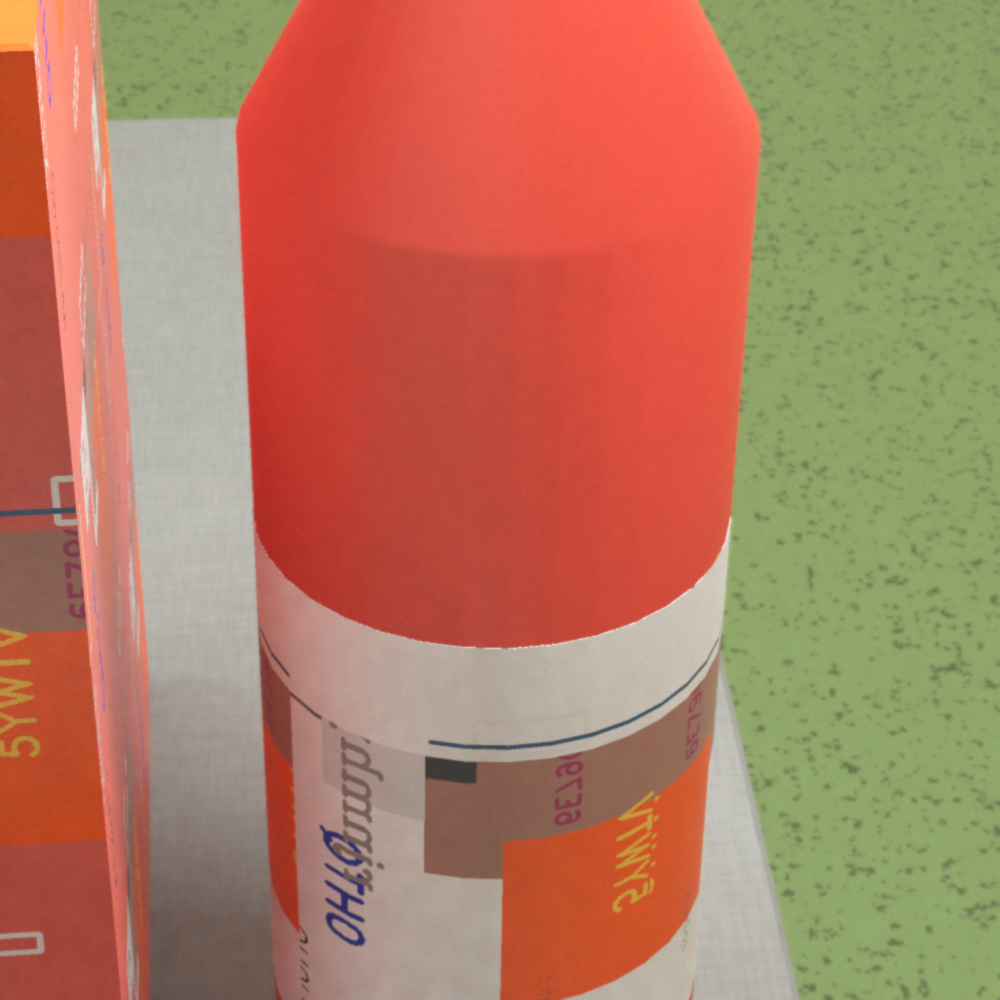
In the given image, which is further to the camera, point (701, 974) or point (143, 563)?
point (143, 563)

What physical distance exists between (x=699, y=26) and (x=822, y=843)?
1302 mm

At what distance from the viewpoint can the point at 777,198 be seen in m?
2.380

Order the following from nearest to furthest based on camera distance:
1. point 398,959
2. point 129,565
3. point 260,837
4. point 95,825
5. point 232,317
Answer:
point 95,825 < point 398,959 < point 129,565 < point 260,837 < point 232,317

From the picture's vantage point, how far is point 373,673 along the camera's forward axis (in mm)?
472

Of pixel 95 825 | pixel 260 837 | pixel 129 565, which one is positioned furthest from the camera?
pixel 260 837

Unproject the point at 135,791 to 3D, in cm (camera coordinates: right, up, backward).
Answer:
(-7.9, -6.3, -58.3)

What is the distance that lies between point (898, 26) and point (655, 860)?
225.8 cm

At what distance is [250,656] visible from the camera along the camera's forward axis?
0.708m

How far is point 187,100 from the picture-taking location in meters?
2.517

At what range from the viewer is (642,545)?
46.0cm

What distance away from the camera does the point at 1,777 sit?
450 millimetres

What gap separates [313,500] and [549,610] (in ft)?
0.145

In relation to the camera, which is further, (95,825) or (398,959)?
(398,959)

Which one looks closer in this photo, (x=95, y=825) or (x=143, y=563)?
(x=95, y=825)

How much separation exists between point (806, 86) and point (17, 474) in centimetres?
221.0

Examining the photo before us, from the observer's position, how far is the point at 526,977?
1.670ft

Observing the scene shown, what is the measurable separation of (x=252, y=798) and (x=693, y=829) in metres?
0.174

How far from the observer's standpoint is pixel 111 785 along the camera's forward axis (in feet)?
1.591

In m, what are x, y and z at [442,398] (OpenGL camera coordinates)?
(-0.009, 0.016, -0.435)

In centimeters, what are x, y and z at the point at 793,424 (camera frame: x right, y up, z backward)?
(22.7, 5.8, -208.5)

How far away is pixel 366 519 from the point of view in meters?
0.454

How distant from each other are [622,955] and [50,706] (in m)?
0.133
